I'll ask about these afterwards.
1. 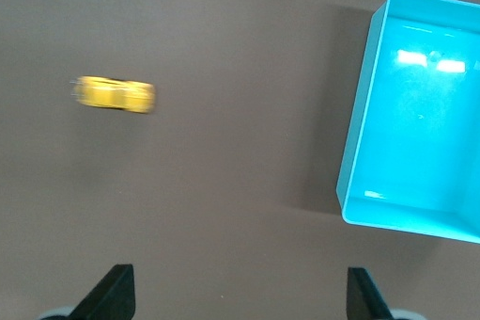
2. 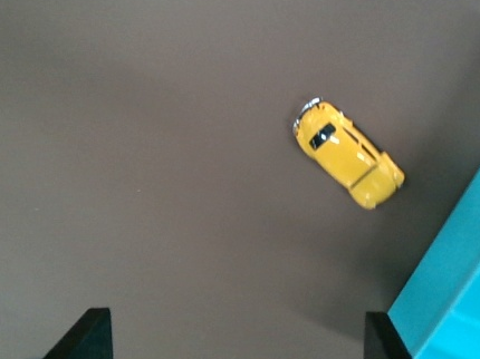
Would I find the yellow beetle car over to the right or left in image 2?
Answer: right
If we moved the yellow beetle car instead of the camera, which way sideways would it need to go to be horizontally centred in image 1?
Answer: right
